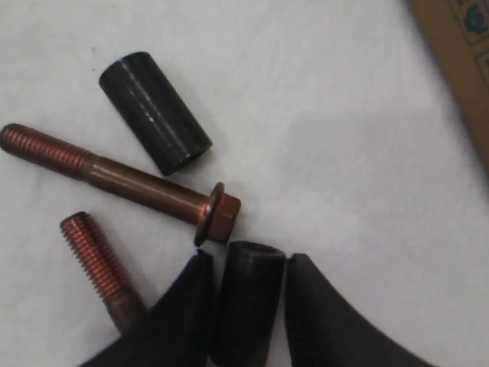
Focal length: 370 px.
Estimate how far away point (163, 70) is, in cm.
12.1
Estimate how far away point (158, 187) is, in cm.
10.9
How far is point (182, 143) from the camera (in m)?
0.105
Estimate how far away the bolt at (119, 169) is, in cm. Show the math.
Real size: about 6.3 cm
Edge pixels: (44, 133), (233, 226)
Size in pixels = sqrt((233 - 44)^2 + (226 - 133)^2) = 211 px
Depth = focal length * real size / size in pixels = 370 * 6.3 / 211 = 11.0 cm
